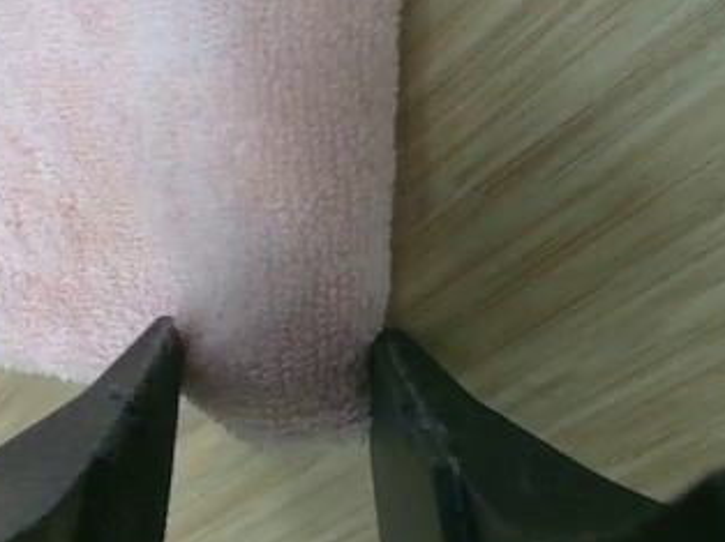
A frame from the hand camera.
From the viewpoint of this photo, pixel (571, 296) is 5.4 inches away.
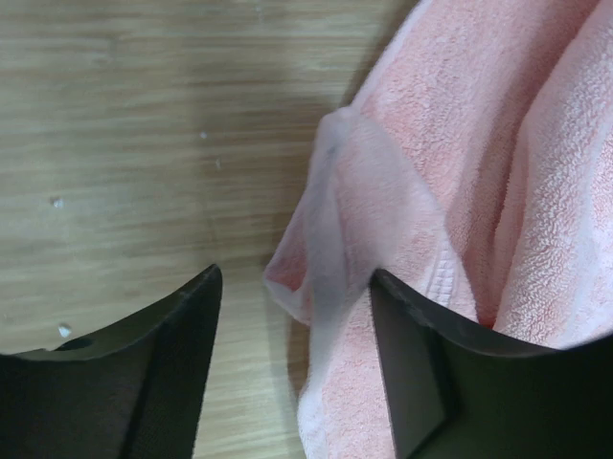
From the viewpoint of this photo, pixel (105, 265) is 5.6 inches away.
